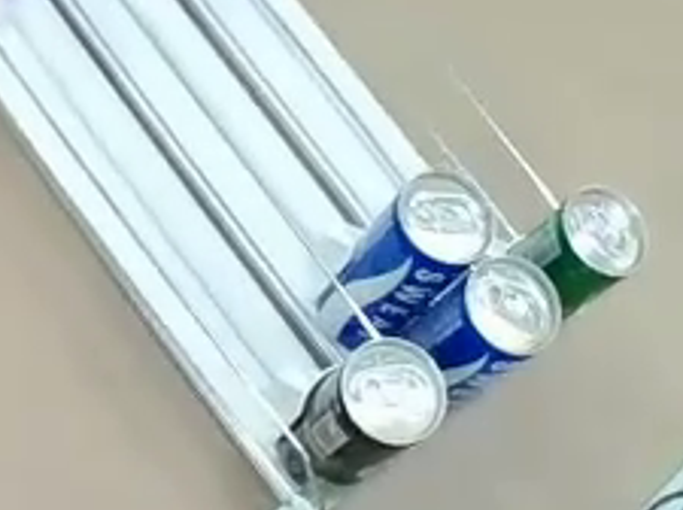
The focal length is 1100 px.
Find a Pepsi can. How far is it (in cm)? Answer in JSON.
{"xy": [493, 317], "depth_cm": 52.4}
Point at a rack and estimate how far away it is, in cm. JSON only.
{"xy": [198, 119], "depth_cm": 65.4}
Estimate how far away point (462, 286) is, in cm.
52.6
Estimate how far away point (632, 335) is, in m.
0.73
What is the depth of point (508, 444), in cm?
66.8
